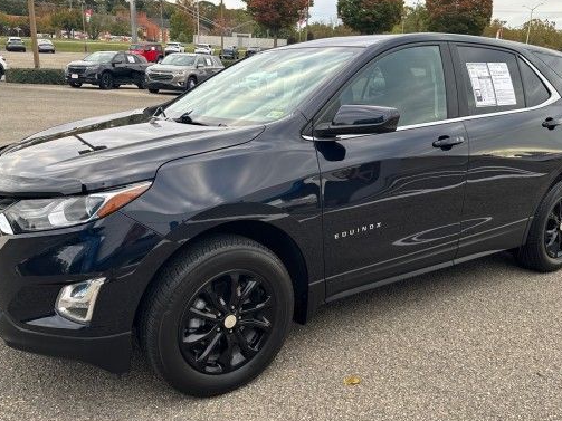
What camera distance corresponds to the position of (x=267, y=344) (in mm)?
2764

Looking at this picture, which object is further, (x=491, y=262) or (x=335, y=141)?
(x=491, y=262)

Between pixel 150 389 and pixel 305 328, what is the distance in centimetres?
103

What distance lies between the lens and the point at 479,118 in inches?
140

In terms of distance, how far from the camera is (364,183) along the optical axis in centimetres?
292

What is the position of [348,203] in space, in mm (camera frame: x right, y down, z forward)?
(347, -35, 2877)

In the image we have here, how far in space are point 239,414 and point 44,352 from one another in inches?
35.4

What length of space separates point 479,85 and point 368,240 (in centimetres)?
143

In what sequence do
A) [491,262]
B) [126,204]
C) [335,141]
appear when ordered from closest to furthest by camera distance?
1. [126,204]
2. [335,141]
3. [491,262]

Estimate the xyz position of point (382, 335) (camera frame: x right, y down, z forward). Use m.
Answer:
(0.60, 0.73, 3.27)

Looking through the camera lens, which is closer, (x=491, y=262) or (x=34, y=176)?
(x=34, y=176)

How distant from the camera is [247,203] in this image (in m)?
2.53

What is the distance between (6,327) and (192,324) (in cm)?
79

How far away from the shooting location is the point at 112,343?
2353 mm

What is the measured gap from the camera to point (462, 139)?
3.39m

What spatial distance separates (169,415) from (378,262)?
1378mm

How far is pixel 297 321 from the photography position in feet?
9.93

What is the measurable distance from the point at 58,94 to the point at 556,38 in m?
72.4

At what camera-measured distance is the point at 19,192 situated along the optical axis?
2.29 metres

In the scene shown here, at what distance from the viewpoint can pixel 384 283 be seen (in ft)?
10.7

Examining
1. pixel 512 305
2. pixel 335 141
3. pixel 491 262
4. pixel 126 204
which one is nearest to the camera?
pixel 126 204

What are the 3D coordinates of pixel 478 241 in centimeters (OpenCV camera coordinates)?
(130, 21, 368)

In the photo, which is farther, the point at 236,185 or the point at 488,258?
the point at 488,258
